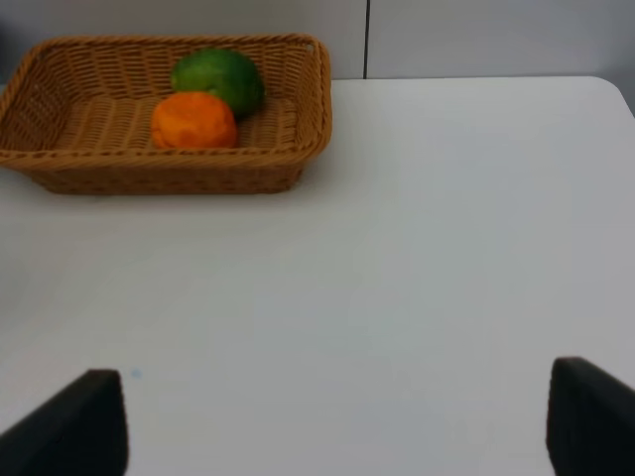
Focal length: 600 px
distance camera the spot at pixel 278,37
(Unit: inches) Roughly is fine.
It's roughly 25 in from the lens.

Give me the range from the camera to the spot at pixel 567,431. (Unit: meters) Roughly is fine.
I'd estimate 0.11 m.

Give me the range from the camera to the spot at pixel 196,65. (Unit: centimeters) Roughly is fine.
About 58 cm from the camera.

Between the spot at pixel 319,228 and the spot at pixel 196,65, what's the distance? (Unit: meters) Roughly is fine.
approx 0.20 m

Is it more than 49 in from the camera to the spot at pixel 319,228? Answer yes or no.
no

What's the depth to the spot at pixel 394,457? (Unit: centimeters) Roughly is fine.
Maybe 39 cm.

